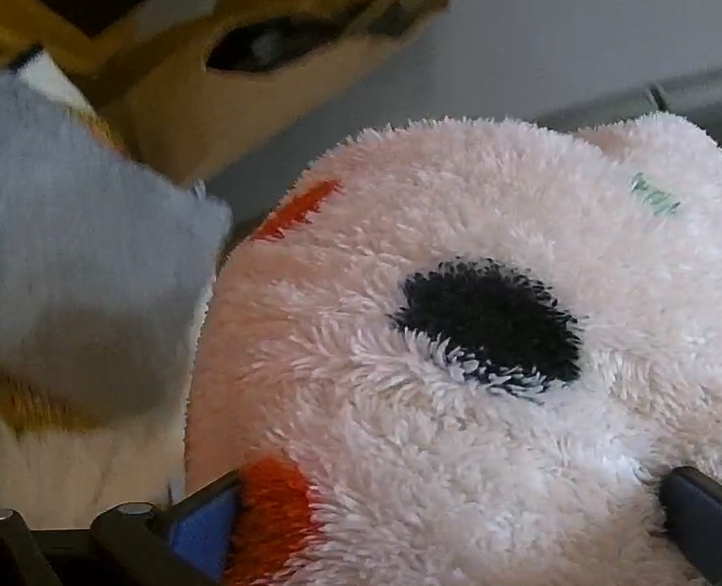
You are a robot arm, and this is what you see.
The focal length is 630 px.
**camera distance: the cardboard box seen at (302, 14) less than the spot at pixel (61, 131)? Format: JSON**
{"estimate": false}

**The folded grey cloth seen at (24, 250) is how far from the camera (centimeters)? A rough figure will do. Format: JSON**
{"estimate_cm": 45}

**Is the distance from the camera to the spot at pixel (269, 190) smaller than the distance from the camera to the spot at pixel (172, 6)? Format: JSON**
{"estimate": false}

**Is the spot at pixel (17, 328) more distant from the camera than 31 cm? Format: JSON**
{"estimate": true}

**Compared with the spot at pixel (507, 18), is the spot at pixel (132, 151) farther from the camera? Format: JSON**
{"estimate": false}

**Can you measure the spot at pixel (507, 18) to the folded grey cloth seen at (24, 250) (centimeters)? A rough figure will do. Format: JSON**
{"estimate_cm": 73}

